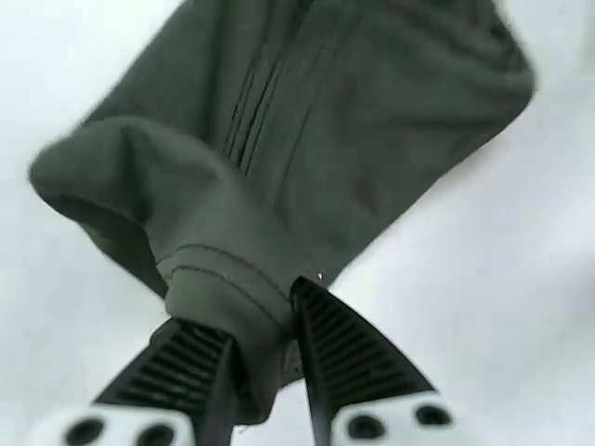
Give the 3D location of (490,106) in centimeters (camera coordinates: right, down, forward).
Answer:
(8.4, -5.1, 18.3)

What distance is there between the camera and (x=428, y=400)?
0.077 meters

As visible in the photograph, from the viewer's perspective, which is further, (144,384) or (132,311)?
(132,311)

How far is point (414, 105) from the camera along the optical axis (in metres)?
0.184

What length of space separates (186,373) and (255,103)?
13.2cm

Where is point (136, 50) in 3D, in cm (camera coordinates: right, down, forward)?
(-7.3, -7.9, 19.1)

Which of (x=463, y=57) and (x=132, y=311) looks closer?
(x=463, y=57)

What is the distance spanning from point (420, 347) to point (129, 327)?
0.161 meters

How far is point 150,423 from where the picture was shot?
7.2 centimetres

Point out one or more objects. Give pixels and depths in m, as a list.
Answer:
- cloth (352, 121): 0.190 m

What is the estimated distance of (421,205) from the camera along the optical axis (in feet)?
0.673

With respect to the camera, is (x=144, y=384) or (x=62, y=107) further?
(x=62, y=107)

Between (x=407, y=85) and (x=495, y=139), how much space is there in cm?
5.0

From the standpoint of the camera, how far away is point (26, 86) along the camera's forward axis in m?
0.200

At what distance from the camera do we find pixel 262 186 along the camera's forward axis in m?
0.195

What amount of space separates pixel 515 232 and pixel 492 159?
0.128 ft

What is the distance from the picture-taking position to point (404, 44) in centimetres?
18.0

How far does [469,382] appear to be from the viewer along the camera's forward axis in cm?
23.1
